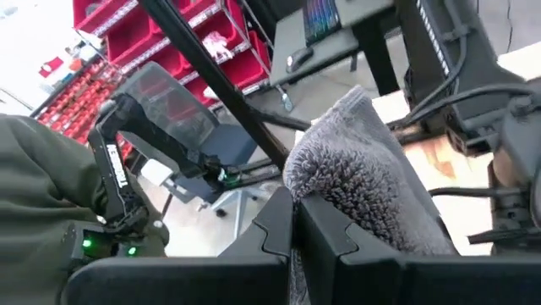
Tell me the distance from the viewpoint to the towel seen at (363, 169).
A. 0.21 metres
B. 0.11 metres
B. 0.11 metres

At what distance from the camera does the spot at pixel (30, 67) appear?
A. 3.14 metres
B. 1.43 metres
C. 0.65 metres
A. 3.14 metres

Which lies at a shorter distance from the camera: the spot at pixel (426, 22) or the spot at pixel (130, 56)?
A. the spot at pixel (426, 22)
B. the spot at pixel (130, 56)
A. the spot at pixel (426, 22)

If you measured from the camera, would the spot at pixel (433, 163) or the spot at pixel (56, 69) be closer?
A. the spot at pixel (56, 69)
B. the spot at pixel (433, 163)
B. the spot at pixel (433, 163)

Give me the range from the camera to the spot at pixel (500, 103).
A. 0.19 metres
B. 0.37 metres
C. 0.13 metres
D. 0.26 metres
D. 0.26 metres

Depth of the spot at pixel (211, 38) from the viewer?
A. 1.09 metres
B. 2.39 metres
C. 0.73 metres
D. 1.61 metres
B. 2.39 metres

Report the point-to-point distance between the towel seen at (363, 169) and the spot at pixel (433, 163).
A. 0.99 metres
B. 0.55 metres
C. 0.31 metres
B. 0.55 metres

